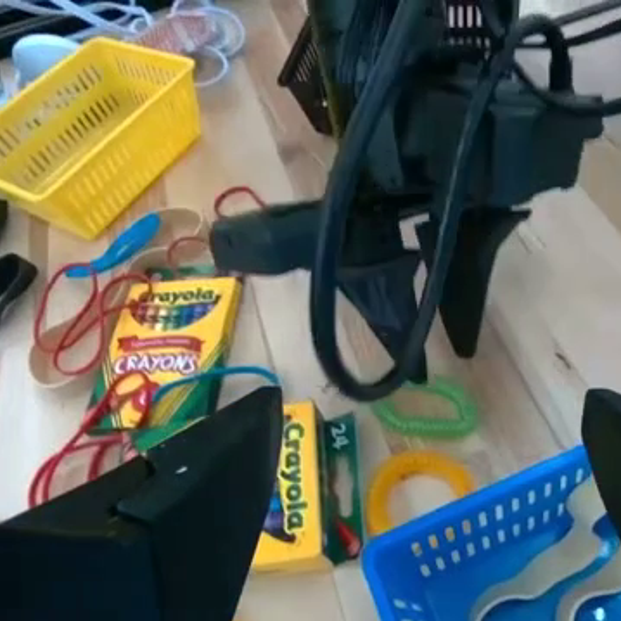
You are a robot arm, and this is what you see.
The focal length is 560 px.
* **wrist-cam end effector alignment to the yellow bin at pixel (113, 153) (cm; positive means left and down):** [+19.5, -2.6]
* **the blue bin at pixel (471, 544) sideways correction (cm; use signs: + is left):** -2.7
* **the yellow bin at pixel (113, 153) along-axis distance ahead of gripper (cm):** 30.1
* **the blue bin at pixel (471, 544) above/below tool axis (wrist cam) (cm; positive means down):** +11.4
